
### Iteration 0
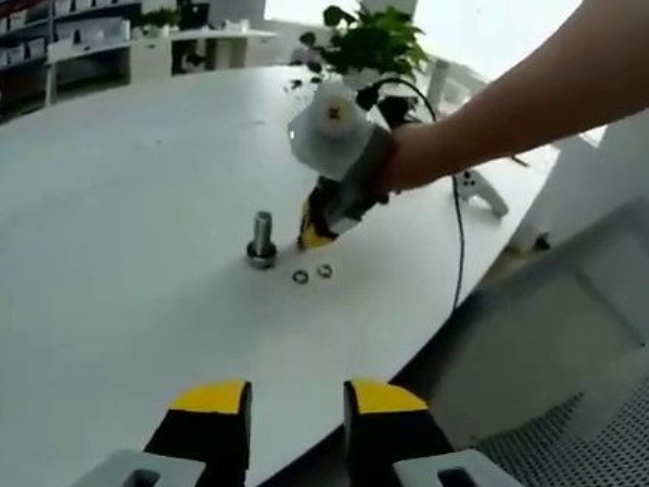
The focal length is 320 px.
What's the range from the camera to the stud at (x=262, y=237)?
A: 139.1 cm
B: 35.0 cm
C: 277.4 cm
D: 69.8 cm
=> B

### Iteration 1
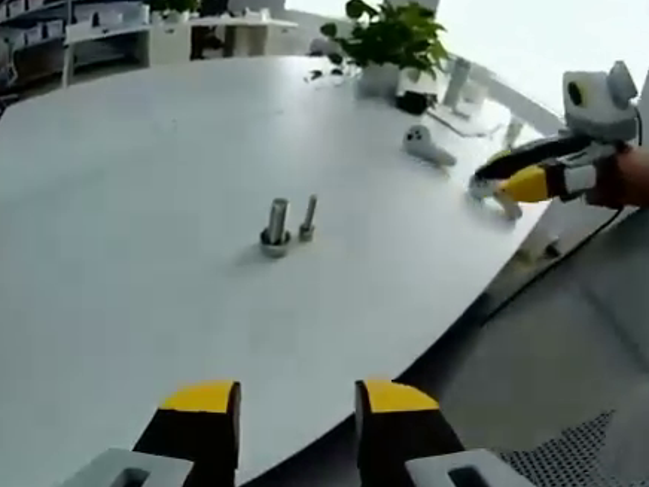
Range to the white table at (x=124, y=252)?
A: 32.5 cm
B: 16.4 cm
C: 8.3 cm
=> A
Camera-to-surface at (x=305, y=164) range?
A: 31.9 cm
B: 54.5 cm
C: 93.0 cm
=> B
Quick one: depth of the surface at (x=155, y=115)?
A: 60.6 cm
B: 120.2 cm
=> A
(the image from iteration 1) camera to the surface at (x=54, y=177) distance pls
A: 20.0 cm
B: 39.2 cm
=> B
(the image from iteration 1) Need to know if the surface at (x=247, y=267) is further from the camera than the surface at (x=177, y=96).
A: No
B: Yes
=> A
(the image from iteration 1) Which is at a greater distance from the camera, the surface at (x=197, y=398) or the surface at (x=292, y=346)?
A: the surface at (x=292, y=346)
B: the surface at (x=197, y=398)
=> A
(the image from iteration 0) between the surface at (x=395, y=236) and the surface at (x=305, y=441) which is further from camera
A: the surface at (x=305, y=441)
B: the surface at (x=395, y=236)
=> B
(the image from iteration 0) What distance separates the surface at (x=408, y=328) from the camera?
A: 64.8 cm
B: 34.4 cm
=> B
